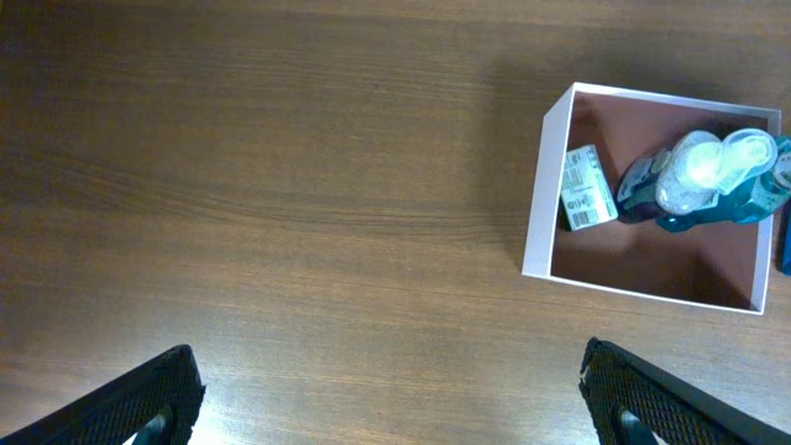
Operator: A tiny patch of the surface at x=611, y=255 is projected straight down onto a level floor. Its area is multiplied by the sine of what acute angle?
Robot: About 89 degrees.
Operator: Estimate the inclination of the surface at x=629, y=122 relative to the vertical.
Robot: About 2 degrees.
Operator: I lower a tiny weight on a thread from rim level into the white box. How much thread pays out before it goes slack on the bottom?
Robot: About 93mm.
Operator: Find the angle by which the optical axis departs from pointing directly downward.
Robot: About 7 degrees.
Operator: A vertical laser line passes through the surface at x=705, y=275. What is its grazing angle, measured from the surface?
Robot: About 1 degree.
